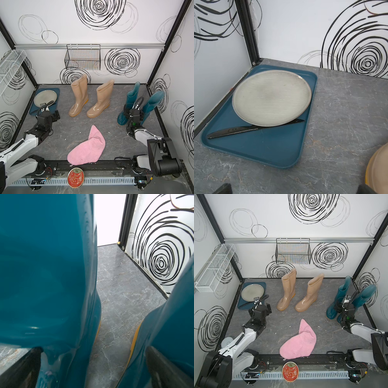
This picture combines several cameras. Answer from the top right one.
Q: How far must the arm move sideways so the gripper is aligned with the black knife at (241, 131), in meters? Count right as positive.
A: -0.121
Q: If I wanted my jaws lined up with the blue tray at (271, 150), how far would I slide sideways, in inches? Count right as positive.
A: -1.9
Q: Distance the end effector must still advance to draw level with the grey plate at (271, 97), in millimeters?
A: 269
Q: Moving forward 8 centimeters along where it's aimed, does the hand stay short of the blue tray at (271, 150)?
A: yes
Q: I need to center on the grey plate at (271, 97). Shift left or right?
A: left
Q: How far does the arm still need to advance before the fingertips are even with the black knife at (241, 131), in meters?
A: 0.182
